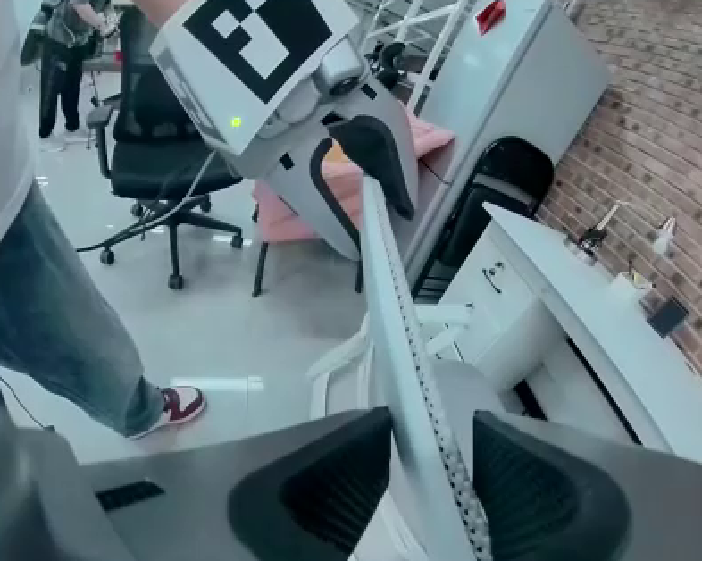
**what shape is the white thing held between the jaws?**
It looks long, thin and slightly curved from this angle.

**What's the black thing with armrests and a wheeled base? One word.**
Chair

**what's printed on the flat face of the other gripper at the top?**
It has a black and white square marker pattern, like a fiducial tag.

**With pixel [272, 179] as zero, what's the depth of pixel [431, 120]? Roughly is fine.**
97 cm

